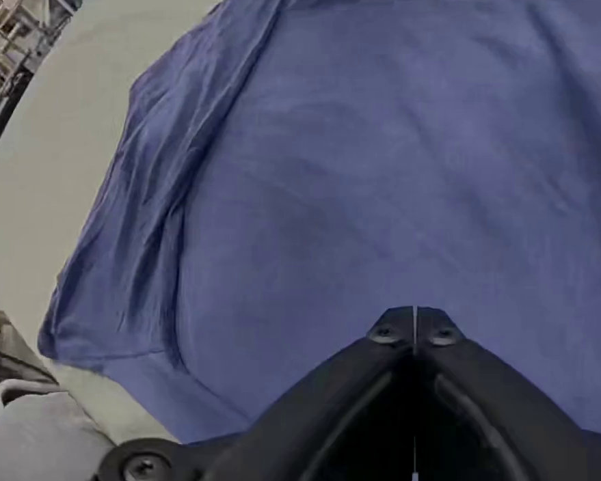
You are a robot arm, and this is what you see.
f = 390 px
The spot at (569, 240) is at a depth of 15.4cm.
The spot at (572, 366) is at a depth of 14.1cm.
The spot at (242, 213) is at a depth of 27.3cm.
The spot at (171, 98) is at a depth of 39.2cm.
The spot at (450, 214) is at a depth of 19.2cm.
